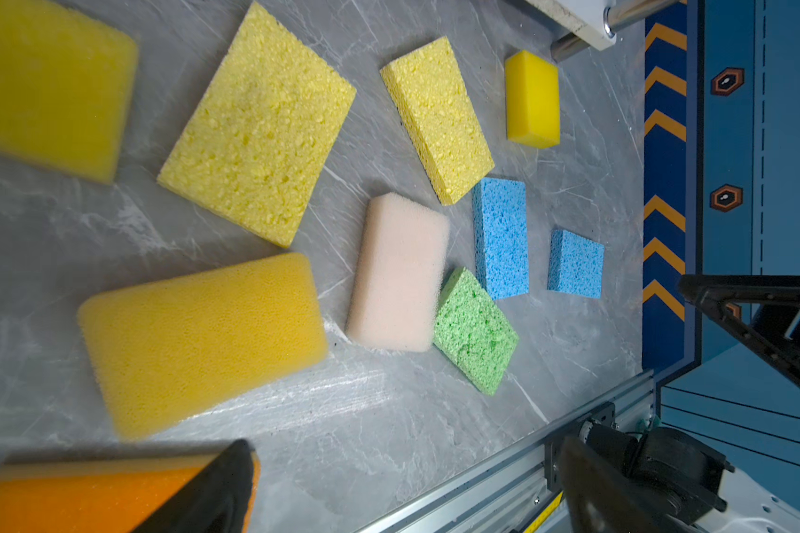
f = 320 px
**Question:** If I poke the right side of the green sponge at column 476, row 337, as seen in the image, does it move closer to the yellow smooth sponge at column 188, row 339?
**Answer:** yes

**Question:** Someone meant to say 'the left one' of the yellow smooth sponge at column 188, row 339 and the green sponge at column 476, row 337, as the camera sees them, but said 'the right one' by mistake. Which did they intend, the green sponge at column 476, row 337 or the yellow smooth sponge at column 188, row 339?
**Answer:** the yellow smooth sponge

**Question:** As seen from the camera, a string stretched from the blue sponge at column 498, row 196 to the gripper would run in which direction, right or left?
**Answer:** left

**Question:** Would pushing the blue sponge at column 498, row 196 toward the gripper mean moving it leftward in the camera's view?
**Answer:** yes

